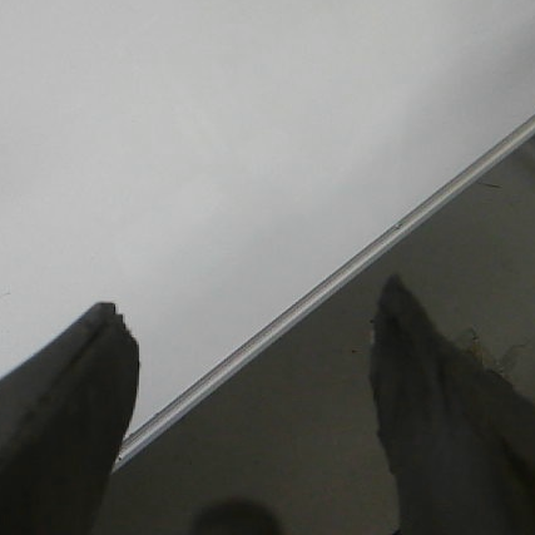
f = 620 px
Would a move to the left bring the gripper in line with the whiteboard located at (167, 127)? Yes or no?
Yes.
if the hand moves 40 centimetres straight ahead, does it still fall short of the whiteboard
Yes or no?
No.
